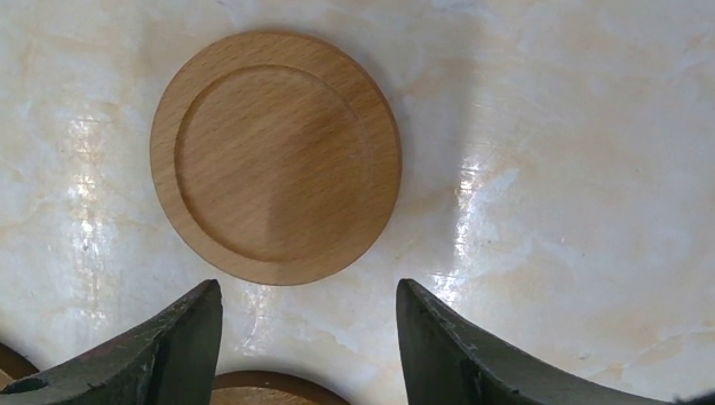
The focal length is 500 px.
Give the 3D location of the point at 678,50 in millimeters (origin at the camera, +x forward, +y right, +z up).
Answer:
(161, 99, 47)

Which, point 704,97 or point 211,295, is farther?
point 704,97

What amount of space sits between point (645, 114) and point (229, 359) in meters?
0.177

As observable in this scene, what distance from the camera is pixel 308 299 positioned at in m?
0.192

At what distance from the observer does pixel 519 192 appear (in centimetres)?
17.6

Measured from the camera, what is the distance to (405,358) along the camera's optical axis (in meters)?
0.134

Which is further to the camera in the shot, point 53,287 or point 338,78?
point 53,287

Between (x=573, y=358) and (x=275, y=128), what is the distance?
140mm

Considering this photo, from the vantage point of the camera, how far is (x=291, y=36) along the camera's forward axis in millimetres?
160

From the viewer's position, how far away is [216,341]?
0.132m

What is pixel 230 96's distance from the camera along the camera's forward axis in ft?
0.552

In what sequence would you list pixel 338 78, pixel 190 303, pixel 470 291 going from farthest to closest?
pixel 470 291 > pixel 338 78 > pixel 190 303

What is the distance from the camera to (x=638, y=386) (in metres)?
0.191

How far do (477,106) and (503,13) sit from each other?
0.097 ft

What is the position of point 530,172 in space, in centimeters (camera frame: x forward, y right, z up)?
(17.4, 5.8, 1.0)

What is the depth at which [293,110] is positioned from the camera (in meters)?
0.168

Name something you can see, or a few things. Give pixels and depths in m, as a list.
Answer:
- pale coaster (277,157): 0.173 m
